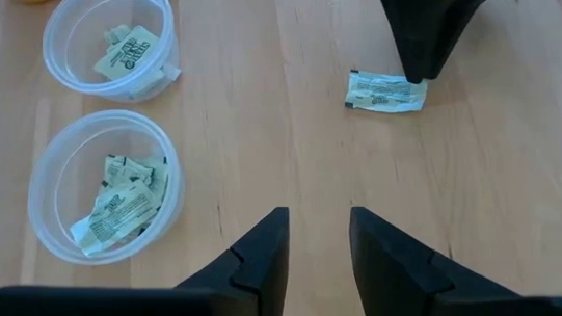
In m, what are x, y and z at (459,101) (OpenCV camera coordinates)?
(0.143, -0.045, 0.269)

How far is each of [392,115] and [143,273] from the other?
23.1cm

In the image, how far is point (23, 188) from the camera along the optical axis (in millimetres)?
287

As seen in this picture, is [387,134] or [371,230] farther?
[387,134]

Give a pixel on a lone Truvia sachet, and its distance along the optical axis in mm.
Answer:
(385,89), 271 mm

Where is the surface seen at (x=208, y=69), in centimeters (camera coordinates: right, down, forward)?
(-6.6, -8.0, 30.3)

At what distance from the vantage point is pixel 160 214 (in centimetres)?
21.6

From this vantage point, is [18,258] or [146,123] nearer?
[146,123]

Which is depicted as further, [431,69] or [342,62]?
[342,62]

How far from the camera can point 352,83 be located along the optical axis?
279 millimetres

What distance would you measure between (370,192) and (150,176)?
0.548 feet

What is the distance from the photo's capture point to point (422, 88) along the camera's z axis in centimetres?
26.7

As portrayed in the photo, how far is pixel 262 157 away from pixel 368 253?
7.62 inches

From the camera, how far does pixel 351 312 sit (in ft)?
0.763

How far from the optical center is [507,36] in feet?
0.923

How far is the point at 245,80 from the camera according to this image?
0.296 meters

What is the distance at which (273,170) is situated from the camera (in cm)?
26.9
